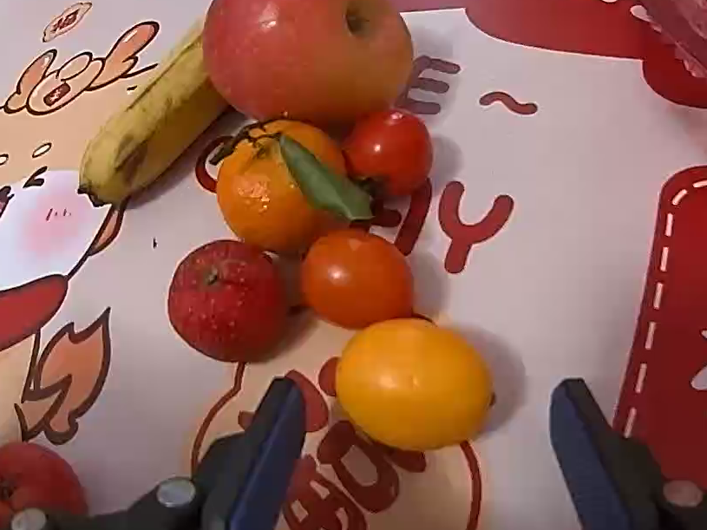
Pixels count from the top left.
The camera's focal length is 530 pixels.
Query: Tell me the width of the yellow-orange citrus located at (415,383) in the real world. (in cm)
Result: About 3.6cm.
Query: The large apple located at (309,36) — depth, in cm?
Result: About 14.2cm.
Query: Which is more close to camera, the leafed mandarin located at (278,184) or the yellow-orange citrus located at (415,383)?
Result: The yellow-orange citrus.
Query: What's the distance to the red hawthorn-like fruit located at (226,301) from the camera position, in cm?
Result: About 12.9cm.
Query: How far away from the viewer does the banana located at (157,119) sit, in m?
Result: About 0.164m.
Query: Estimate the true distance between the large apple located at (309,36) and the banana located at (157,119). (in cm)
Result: About 6.6cm.
